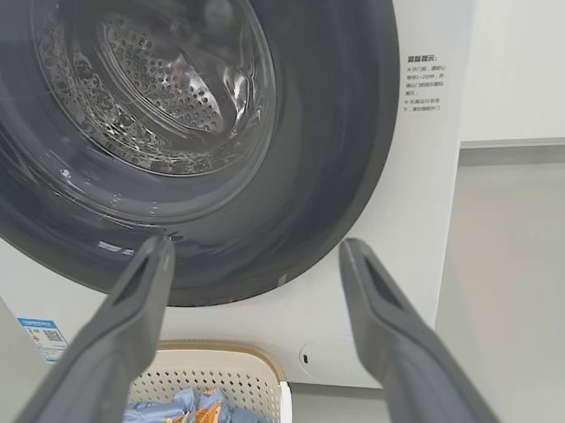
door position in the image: column 351, row 72
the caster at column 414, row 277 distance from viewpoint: no caster in this image
